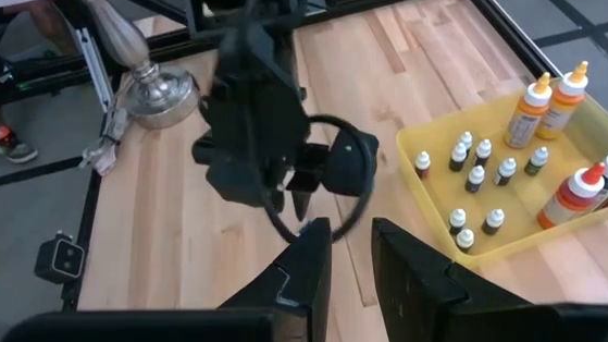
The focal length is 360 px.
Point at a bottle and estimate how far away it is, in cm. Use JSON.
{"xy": [568, 93], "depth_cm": 43.3}
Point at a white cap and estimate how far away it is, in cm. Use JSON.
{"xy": [467, 236], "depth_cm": 39.8}
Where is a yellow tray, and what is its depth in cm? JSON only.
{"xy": [594, 136], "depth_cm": 46.3}
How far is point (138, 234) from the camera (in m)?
0.508
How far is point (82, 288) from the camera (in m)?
0.474
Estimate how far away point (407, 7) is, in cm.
71.8
